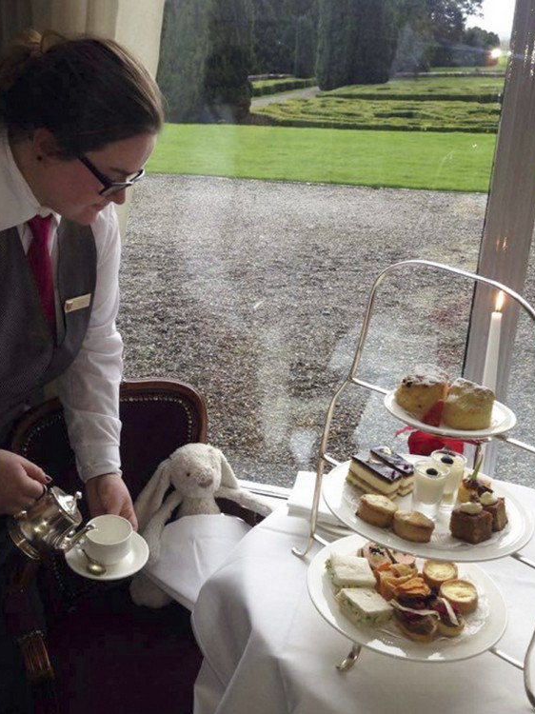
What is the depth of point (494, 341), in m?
1.238
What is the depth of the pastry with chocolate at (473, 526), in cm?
111.7
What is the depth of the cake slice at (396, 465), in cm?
124.6
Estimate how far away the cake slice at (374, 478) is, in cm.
123.2
